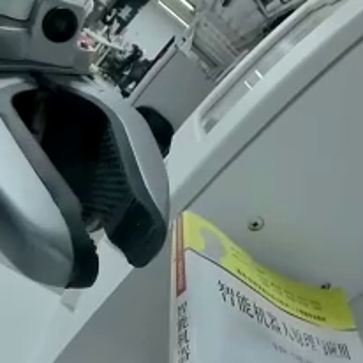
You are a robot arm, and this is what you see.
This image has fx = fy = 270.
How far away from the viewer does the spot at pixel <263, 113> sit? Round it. around 20 cm
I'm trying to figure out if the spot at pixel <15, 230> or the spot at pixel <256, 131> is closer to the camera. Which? the spot at pixel <15, 230>
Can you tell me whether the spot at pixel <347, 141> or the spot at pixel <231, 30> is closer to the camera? the spot at pixel <347, 141>
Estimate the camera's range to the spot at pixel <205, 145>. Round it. around 24 cm
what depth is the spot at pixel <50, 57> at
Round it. around 13 cm
